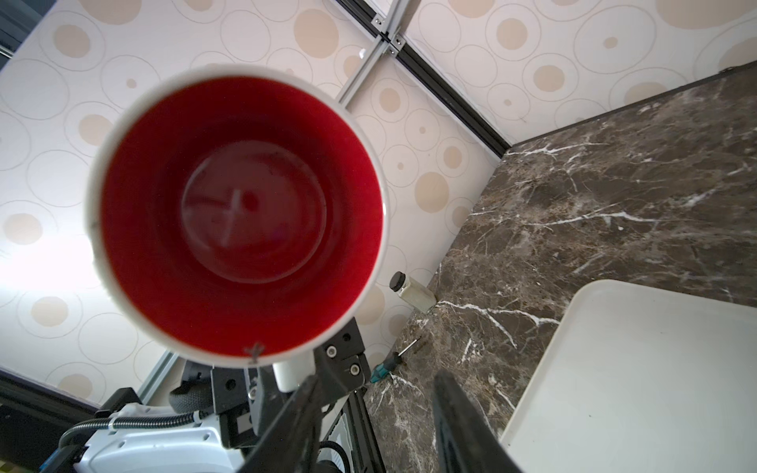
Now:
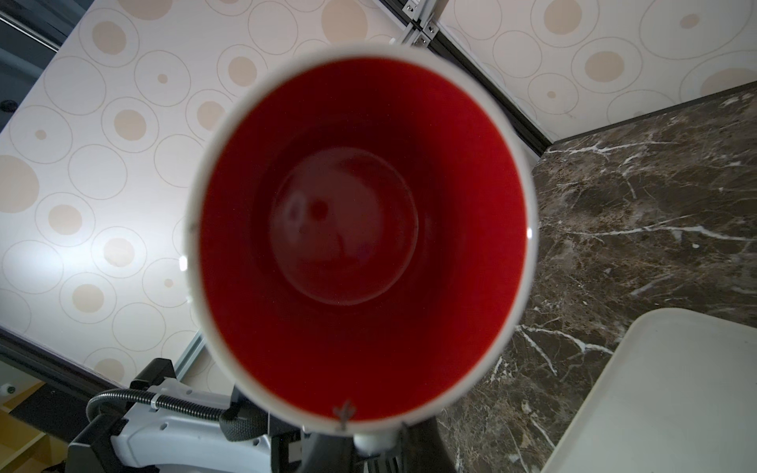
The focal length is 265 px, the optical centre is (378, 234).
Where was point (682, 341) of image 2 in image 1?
[611, 306]
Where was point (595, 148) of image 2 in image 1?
[545, 149]
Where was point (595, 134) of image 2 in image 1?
[545, 137]
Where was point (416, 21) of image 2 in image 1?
[385, 34]
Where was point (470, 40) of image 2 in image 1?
[434, 52]
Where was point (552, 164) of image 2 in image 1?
[511, 165]
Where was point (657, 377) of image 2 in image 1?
[592, 337]
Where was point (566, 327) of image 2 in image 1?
[523, 306]
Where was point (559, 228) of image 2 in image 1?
[517, 221]
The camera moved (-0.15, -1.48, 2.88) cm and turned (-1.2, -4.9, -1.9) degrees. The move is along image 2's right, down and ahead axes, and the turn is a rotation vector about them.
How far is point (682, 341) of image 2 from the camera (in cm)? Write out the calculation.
Match in image 1: (611, 306)
Lens distortion: small
Without the rotation = (611, 306) rotated by (1.2, 4.9, 1.9) degrees = (650, 315)
Shift in x = 650 - 682 = -32 px
Pixels from centre = 650 - 378 = 272 px
Depth = (focal length * move right - pixels from centre * move ahead) / shift = (265 * (-0.15) - 272 * 2.88) / (-32) = (-39.75 - 783.36) / (-32) = -823.11 / (-32) = 25.7 cm
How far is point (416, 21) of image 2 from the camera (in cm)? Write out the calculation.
Match in image 1: (385, 34)
Lens distortion: small, but non-square pixels can throw off triangulation
Depth: about 58.4 cm
